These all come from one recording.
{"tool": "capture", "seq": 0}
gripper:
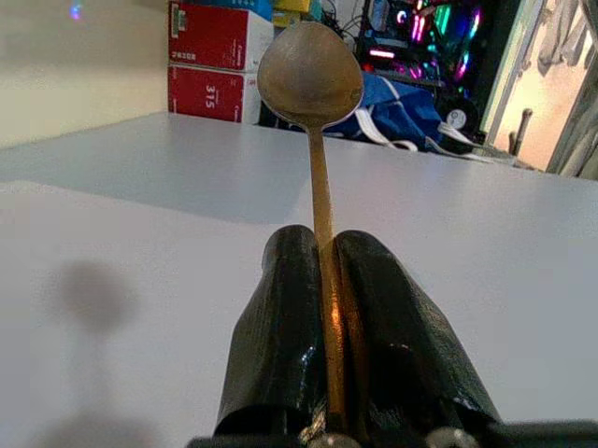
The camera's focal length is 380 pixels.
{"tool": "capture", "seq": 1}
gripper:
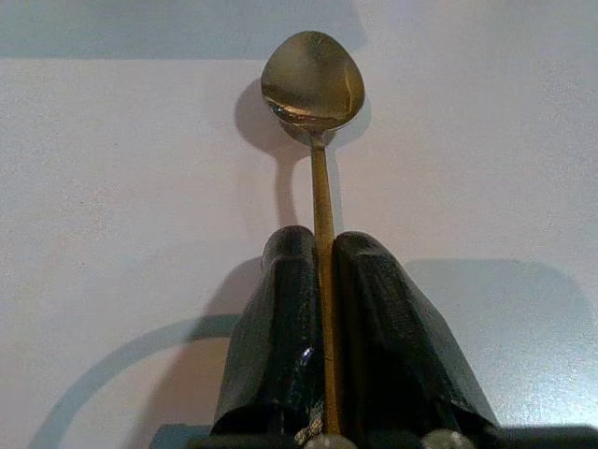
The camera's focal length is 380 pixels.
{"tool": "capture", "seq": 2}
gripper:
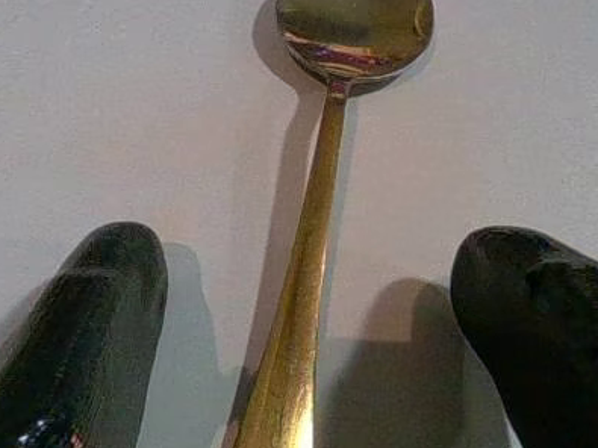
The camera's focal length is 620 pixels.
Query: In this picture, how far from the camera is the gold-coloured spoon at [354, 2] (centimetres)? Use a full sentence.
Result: The depth at the gold-coloured spoon at [354, 2] is 14.5 centimetres.
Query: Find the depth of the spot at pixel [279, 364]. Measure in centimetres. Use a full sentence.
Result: Along the camera's viewing axis, the spot at pixel [279, 364] is 9.6 centimetres out.
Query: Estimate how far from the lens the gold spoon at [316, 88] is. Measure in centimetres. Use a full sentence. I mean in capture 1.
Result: The distance between the lens and the gold spoon at [316, 88] is 13.4 centimetres.
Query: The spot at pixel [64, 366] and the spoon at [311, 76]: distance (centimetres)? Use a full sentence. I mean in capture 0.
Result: Measured in 3D, the distance from the spot at pixel [64, 366] to the spoon at [311, 76] is 15.2 centimetres.
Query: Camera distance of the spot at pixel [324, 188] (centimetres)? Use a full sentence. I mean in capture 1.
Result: From the lens, the spot at pixel [324, 188] is about 11.2 centimetres away.
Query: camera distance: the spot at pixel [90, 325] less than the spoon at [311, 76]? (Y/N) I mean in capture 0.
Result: N
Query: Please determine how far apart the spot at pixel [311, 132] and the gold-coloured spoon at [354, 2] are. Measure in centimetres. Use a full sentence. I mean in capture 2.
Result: Going straight from the spot at pixel [311, 132] to the gold-coloured spoon at [354, 2] covers 3.6 centimetres.
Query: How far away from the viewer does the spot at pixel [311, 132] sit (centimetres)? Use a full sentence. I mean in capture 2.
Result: Looking through the camera, the spot at pixel [311, 132] is about 13.6 centimetres away.
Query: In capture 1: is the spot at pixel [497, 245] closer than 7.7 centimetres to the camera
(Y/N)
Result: N
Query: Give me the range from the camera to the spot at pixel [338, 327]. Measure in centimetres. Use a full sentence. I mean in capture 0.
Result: The spot at pixel [338, 327] sits 7.3 centimetres from the camera.
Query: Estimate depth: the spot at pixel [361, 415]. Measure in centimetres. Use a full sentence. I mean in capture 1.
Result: The distance between the lens and the spot at pixel [361, 415] is 6.6 centimetres.
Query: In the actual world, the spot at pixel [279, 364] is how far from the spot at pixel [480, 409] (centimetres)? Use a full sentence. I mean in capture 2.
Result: A straight line from the spot at pixel [279, 364] to the spot at pixel [480, 409] would be 3.5 centimetres long.
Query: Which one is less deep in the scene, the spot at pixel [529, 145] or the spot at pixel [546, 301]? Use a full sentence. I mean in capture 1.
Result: Between the spot at pixel [546, 301] and the spot at pixel [529, 145], the nearer to the camera turns out to be the spot at pixel [546, 301].
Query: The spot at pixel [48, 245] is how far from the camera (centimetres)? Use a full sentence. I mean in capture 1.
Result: Relative to the camera, the spot at pixel [48, 245] sits at a depth of 12.0 centimetres.
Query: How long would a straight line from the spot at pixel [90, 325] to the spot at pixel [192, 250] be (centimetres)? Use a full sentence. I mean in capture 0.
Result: The vector from the spot at pixel [90, 325] to the spot at pixel [192, 250] has a length of 8.5 centimetres.
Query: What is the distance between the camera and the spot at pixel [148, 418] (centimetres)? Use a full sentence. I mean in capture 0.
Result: The spot at pixel [148, 418] has a depth from the camera of 13.7 centimetres.
